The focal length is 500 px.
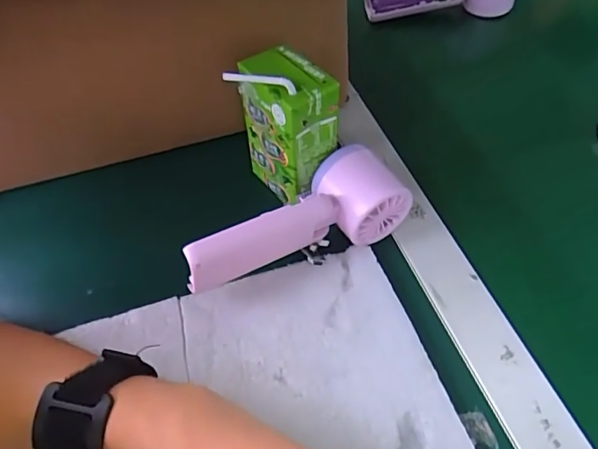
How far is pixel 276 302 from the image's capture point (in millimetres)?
338

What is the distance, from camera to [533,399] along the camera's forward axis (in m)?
0.30

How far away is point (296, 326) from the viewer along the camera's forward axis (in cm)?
32.5

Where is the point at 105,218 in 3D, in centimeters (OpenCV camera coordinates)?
(-15.8, -0.5, 40.8)

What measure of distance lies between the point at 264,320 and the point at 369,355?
0.07 meters

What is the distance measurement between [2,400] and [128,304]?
0.11 meters

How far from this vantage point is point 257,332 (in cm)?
32.5

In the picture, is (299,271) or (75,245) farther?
(75,245)

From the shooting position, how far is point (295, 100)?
0.32 m

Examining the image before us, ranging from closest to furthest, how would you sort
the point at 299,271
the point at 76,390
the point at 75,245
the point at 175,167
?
the point at 76,390
the point at 299,271
the point at 75,245
the point at 175,167

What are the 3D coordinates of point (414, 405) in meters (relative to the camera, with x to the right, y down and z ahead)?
(0.068, 0.107, 0.295)

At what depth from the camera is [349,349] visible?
313 millimetres

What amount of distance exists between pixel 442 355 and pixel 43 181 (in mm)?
347

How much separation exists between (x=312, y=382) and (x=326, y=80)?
19.2 cm

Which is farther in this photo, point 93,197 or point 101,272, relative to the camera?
point 93,197

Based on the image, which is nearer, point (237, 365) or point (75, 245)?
point (237, 365)

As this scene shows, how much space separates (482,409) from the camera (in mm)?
305

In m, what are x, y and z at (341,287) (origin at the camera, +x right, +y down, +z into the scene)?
(0.030, 0.043, 0.344)

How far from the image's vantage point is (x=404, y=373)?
30.5cm

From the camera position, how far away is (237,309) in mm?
337

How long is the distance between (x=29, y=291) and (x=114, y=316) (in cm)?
7.2

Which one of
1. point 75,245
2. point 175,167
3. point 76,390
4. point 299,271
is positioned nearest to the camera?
point 76,390

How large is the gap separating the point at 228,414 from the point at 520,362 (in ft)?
0.63
